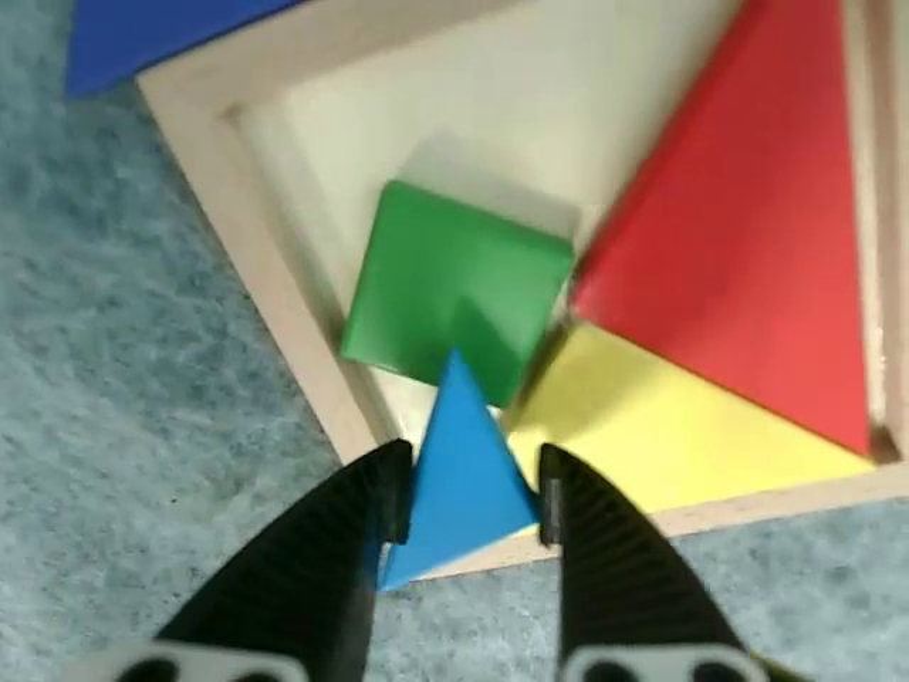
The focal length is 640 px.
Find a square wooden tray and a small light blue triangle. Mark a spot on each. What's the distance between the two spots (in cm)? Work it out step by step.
Square wooden tray: pixel (276, 279), depth ≈ 11.8 cm
Small light blue triangle: pixel (463, 490), depth ≈ 11.4 cm
Gap across the image ≈ 5.1 cm
Depth gap = 11.8 − 11.4 = 0.4 cm
Distance = √(gap across the image² + depth gap²) = √(5.1² + 0.4²) = 5.1 cm
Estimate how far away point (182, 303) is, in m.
0.13
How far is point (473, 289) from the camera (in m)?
0.12
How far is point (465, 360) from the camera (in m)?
0.12
